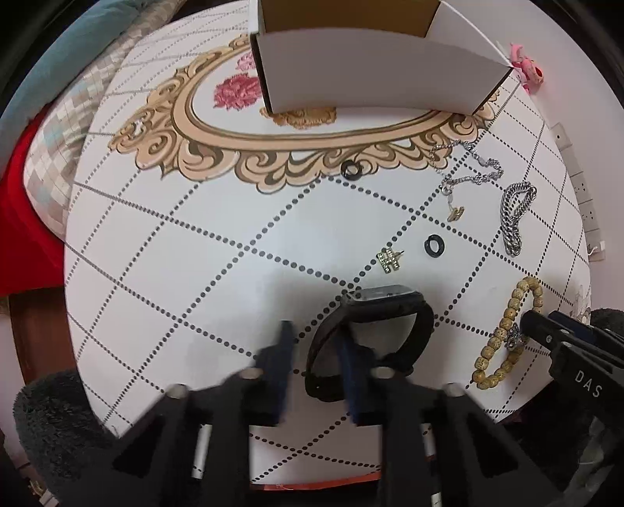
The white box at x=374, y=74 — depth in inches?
roughly 4 inches
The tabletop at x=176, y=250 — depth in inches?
roughly 5 inches
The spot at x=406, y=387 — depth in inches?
roughly 3 inches
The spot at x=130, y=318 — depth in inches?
roughly 5 inches
